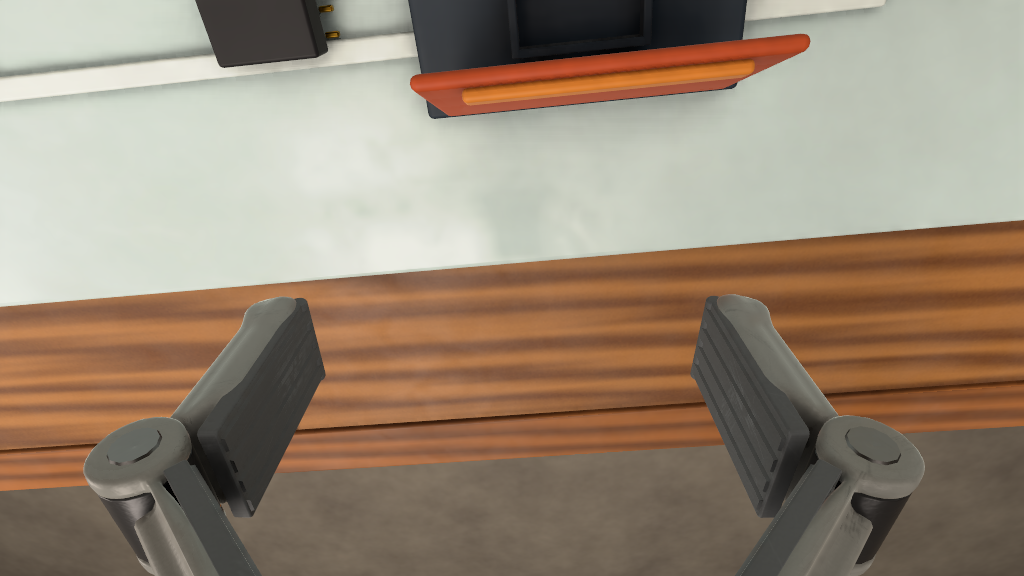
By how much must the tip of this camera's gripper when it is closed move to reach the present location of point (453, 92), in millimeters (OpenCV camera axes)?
(-20, -82, 56)

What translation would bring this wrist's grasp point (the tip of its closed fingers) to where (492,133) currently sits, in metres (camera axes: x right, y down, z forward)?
(-0.010, -0.099, 0.163)

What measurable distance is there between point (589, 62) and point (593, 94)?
0.053 meters

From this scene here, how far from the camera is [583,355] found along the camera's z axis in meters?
0.418

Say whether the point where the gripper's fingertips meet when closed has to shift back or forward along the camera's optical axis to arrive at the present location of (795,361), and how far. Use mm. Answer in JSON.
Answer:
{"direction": "back", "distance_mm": 28}

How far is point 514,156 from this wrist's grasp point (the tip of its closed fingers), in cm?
19.1

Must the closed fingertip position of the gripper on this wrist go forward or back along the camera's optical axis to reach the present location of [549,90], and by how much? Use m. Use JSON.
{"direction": "forward", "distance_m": 0.047}

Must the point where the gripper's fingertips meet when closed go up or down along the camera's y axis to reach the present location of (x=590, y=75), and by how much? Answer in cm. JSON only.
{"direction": "up", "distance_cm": 8.5}

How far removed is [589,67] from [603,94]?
57 millimetres

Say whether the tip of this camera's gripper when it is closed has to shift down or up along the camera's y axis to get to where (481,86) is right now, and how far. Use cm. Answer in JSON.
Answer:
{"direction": "up", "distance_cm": 8.2}

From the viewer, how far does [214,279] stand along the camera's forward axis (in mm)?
351

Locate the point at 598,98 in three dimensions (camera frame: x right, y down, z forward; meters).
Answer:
(0.040, -0.087, 0.245)

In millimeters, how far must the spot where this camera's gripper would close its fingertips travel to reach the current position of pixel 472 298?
257

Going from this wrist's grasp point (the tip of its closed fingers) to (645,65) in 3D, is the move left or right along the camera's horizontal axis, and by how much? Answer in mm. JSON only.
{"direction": "right", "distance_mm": 46}

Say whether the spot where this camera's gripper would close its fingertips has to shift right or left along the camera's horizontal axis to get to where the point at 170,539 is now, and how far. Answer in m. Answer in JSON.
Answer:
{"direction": "left", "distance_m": 0.051}

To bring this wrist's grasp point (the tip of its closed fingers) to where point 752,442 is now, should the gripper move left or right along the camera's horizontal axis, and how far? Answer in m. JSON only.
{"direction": "right", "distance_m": 0.049}

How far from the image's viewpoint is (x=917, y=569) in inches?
79.91

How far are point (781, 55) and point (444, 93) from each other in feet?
0.380

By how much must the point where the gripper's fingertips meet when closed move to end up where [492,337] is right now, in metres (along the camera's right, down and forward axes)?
(-0.014, 0.026, 0.274)

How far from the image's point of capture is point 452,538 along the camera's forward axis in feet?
6.377
